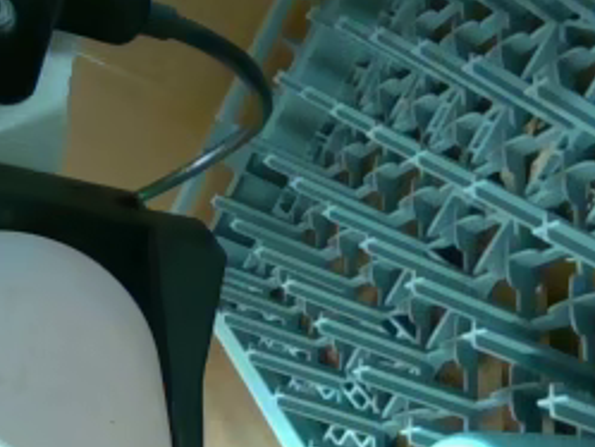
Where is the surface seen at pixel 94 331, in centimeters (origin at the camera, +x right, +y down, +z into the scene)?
(-2.8, 1.5, 10.4)

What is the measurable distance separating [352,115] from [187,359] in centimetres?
41.6

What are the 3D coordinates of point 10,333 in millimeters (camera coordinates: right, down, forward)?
(-34, 13, 87)

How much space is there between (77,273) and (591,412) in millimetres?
253

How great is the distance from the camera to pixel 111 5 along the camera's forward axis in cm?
16.3

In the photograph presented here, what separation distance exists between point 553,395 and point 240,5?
2.005 ft

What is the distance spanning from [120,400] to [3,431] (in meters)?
0.026

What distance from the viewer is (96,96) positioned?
0.807 meters

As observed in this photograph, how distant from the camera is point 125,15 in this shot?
0.166 m

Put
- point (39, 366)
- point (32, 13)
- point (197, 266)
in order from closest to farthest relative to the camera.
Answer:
point (39, 366), point (32, 13), point (197, 266)

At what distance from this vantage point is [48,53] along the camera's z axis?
0.162 meters

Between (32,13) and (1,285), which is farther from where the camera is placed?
(32,13)

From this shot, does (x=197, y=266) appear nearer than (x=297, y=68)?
Yes

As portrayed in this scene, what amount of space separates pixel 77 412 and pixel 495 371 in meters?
0.400

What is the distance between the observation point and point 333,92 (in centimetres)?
66.9

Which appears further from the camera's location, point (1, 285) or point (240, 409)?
point (240, 409)

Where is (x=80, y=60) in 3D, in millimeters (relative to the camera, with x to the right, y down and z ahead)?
(-224, -167, 790)

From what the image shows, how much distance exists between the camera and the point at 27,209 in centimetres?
16.3

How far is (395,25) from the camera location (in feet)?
2.081

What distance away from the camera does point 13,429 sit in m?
0.069

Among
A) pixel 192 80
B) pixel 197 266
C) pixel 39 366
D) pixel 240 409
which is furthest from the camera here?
pixel 192 80

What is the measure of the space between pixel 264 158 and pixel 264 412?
21.5cm

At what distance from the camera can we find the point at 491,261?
18.55 inches
